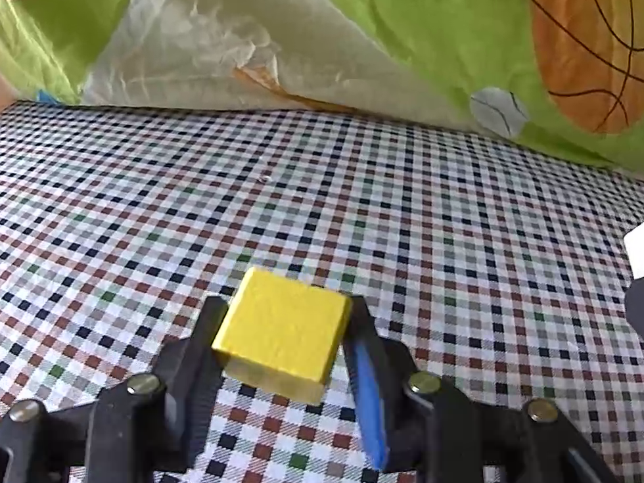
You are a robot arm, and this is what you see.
camera to the checked cloth distance pls -> 19.8 cm
How wide is the small yellow wooden block, so I know how far to open the claw? -> 2.8 cm
distance from the small yellow wooden block at x=278, y=336 to the checked cloth at x=37, y=262? -> 17.6 cm
